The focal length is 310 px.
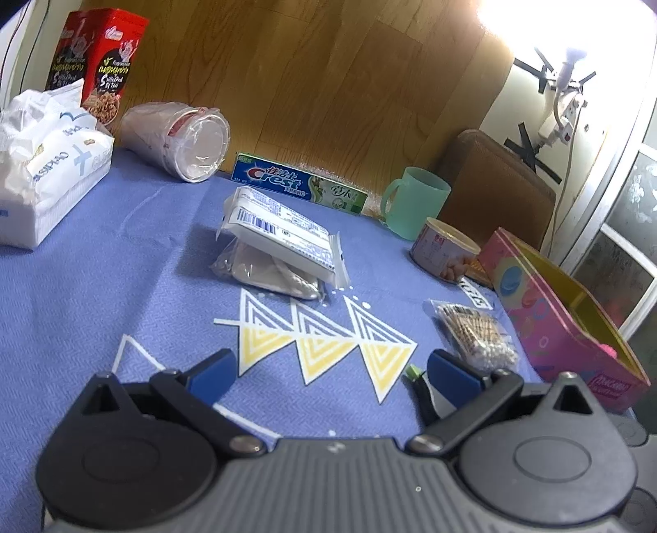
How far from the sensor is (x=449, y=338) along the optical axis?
0.826 feet

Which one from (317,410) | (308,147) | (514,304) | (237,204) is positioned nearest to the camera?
(317,410)

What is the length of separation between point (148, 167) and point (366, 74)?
33.6 cm

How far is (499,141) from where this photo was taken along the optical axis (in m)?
0.49

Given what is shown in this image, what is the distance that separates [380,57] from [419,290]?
0.36 m

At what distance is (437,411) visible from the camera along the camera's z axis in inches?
6.35

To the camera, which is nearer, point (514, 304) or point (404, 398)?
point (404, 398)

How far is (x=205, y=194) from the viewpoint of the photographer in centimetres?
29.3

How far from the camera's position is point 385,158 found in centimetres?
48.2

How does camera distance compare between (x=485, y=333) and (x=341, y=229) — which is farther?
(x=341, y=229)

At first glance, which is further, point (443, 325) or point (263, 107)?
point (263, 107)

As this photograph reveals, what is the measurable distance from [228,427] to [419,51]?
1.714ft

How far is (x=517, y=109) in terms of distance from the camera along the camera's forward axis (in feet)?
1.47

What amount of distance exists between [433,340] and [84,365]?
24.0 centimetres

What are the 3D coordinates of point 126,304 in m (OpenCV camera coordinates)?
(-0.114, 0.013, 0.138)

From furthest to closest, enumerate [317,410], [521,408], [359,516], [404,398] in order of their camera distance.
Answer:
[404,398]
[317,410]
[521,408]
[359,516]

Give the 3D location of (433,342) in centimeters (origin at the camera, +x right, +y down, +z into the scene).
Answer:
(8.0, 5.0, 23.8)

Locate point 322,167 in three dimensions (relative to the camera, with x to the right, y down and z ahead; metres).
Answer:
(-0.021, -0.182, 0.466)

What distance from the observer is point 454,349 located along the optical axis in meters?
0.24

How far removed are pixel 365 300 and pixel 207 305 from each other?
12.7cm

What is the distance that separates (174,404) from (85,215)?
0.20 m

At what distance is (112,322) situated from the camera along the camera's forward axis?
0.411 feet

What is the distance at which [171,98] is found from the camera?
13.84 inches
